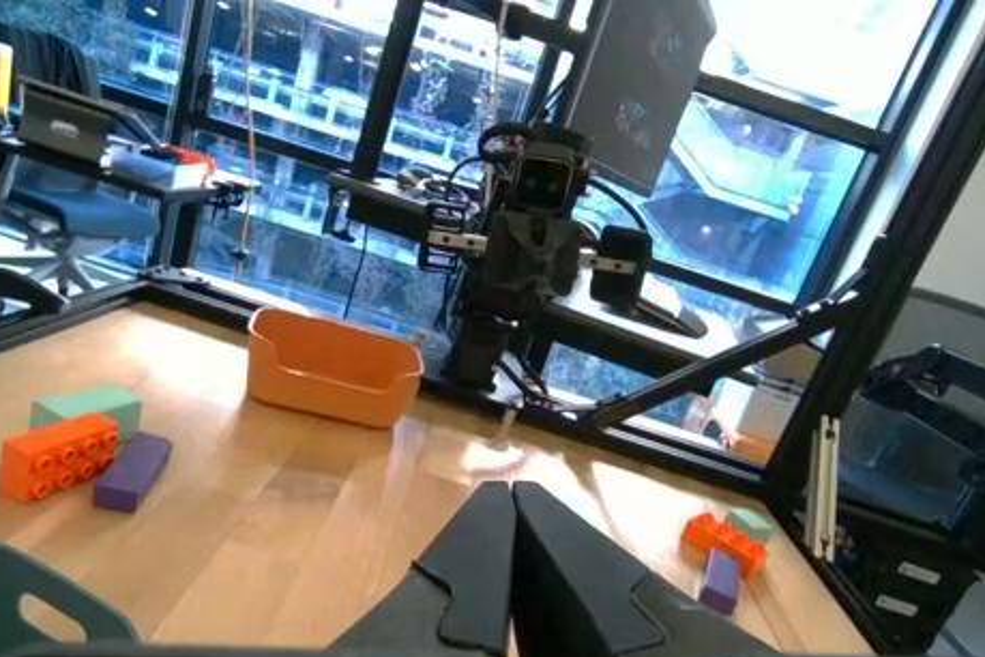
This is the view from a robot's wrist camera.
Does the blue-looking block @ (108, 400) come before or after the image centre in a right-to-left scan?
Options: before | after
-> after
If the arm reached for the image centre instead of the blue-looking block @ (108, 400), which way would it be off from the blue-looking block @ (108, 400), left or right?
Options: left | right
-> right
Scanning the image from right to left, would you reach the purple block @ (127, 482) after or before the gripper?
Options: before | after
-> after
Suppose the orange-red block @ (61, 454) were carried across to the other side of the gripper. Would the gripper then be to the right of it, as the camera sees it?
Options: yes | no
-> no
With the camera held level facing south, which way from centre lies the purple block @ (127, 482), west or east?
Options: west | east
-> east
